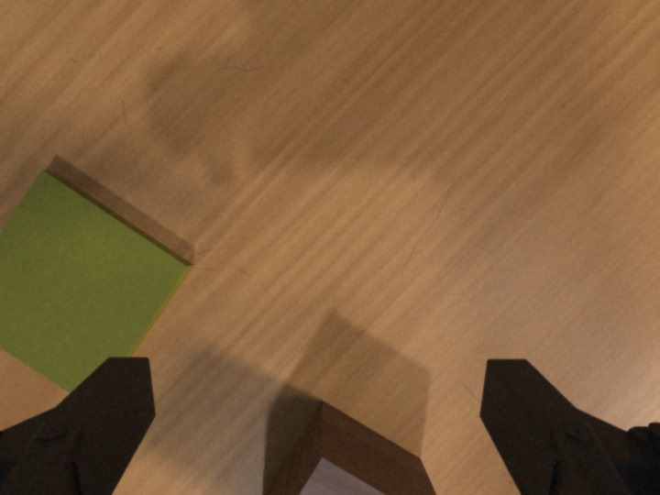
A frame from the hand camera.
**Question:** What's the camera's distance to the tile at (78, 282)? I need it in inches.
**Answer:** 7

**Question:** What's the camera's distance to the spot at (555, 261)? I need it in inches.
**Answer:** 8

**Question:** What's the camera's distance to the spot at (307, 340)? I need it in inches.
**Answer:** 7

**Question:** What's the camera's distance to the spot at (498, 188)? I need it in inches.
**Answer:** 7

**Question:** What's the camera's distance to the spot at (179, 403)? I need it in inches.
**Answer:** 7

